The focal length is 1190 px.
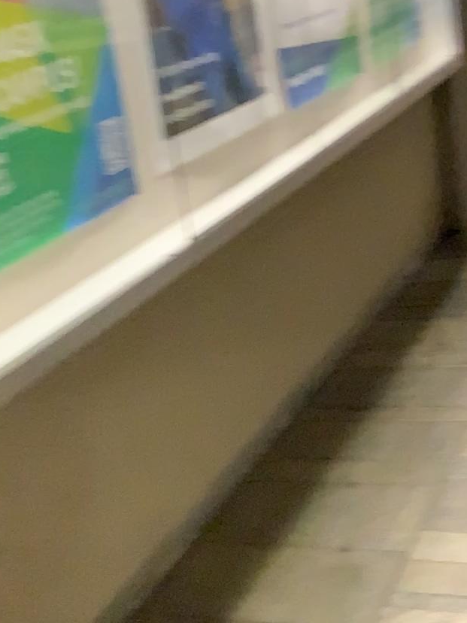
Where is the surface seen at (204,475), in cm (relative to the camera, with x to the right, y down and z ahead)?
(-7, 43, 307)

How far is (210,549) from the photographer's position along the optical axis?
291 cm

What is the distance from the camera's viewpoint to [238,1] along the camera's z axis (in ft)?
10.7

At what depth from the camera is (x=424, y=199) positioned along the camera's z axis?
509cm

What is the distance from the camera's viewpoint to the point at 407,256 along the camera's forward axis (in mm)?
4901

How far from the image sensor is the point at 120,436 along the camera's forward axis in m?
2.66

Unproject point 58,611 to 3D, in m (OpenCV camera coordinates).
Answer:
(-0.36, 0.61, 2.38)

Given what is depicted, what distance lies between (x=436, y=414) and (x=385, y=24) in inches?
65.4

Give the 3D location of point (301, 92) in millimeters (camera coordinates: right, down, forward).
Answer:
(203, -661, 3724)

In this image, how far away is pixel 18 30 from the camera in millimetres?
2264

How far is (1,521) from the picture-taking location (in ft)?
7.22

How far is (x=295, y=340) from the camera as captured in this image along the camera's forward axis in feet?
12.2

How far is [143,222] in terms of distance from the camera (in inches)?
106
